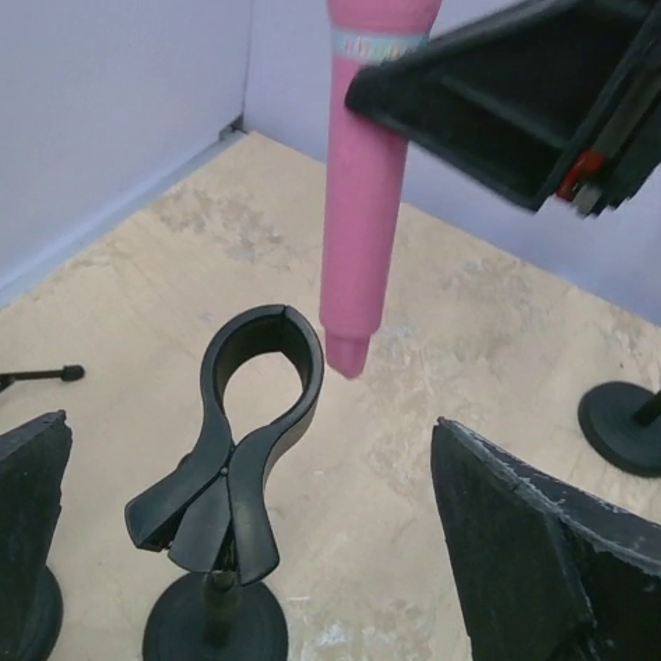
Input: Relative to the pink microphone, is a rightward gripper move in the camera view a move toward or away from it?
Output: toward
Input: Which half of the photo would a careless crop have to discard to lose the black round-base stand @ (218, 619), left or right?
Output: left
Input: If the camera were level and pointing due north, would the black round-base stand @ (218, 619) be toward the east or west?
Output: west
